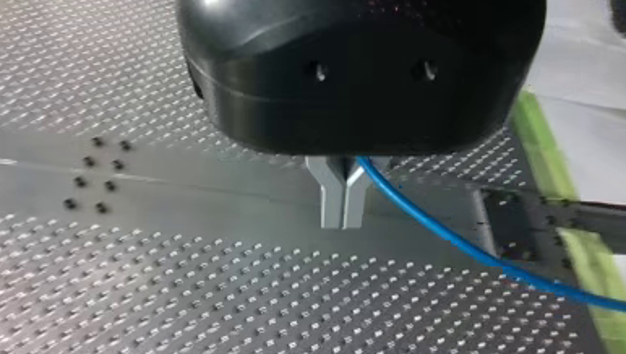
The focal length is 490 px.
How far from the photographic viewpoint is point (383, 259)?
1.679 ft

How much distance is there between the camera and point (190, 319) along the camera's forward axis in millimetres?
435

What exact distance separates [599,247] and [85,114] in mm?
613

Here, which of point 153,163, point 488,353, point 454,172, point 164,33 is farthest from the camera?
point 164,33

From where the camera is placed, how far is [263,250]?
49.4 cm

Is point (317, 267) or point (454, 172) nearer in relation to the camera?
point (317, 267)

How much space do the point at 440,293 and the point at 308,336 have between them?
14.5 centimetres

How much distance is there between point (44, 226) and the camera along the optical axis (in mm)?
472

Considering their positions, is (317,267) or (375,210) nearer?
(317,267)

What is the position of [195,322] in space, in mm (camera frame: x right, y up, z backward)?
(-104, -129, -434)

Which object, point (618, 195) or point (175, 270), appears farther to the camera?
point (618, 195)

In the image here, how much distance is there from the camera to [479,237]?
21.78 inches

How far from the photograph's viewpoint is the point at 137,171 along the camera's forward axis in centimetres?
53.5

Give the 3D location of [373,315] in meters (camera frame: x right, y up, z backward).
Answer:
(0.058, -0.133, -0.470)

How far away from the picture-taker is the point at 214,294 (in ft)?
1.489

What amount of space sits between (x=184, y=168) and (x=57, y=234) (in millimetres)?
144

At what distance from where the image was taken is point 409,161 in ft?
2.020

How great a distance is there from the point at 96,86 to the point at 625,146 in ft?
2.368

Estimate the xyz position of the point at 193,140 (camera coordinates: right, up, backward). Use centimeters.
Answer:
(-14.0, 4.3, -58.0)

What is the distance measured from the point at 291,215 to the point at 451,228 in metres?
0.182

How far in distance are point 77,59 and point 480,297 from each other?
56.7 centimetres

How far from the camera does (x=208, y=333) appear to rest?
42.9cm

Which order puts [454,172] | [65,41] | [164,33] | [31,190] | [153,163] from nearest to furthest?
[31,190], [153,163], [454,172], [65,41], [164,33]
